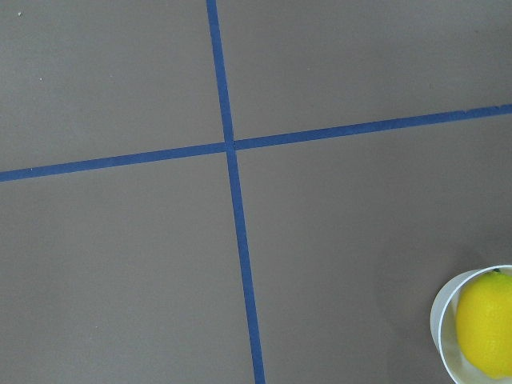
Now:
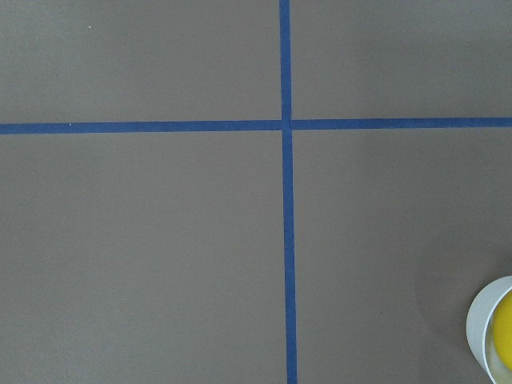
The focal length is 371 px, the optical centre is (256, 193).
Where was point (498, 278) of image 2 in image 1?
[459, 273]
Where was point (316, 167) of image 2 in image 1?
[263, 183]
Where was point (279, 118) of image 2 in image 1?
[222, 140]
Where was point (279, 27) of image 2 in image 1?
[213, 55]
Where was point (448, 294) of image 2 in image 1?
[409, 295]
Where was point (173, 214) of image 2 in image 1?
[132, 243]
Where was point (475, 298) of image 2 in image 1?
[437, 295]
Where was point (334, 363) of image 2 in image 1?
[301, 373]
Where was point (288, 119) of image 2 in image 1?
[231, 140]
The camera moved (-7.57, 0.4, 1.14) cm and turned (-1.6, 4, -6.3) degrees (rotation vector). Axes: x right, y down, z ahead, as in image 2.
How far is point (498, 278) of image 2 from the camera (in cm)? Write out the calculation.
Match in image 1: (459, 273)
Lens distortion: small
Corrected for the turn = (459, 273) rotated by (1.6, -4, 6.3) degrees = (417, 279)
Parallax in x = 417 - 498 = -81 px
Pixels from centre = 417 - 256 = 161 px
Depth = (focal length * move right - pixels from centre * move ahead) / parallax = (371 * (-7.57) - 161 * 1.14) / (-81) = (-2808.47 - 183.54) / (-81) = -2992.01 / (-81) = 36.9 cm
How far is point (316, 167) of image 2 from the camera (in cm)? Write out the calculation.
Match in image 1: (263, 183)
Lens distortion: small
Corrected for the turn = (263, 183) rotated by (1.6, -4, 6.3) degrees = (239, 172)
Parallax in x = 239 - 316 = -77 px
Pixels from centre = 239 - 256 = -17 px
Depth = (focal length * move right - pixels from centre * move ahead) / parallax = (371 * (-7.57) - (-17) * 1.14) / (-77) = (-2808.47 - (-19.38)) / (-77) = -2789.09 / (-77) = 36.2 cm
